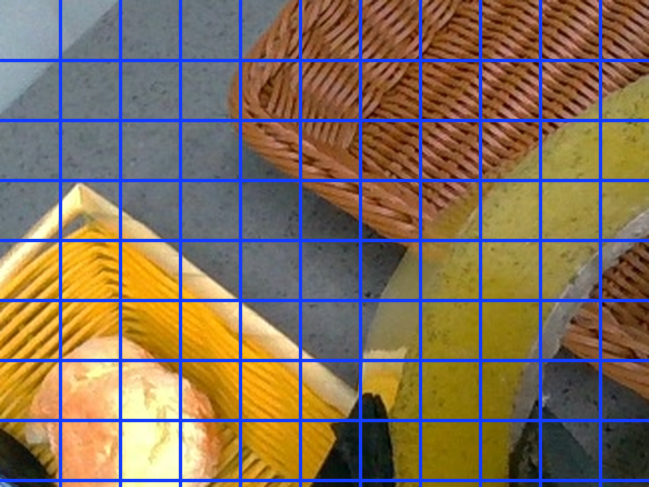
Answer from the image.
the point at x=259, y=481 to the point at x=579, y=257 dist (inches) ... 9.7
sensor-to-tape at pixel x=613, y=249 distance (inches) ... 3.7
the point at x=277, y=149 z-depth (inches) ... 12.3
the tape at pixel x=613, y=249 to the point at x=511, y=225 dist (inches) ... 0.5
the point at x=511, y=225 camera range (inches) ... 3.7
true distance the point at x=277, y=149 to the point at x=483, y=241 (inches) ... 8.8
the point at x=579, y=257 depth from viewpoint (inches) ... 3.7
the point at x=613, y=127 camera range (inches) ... 3.8
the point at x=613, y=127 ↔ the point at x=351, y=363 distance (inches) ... 9.7
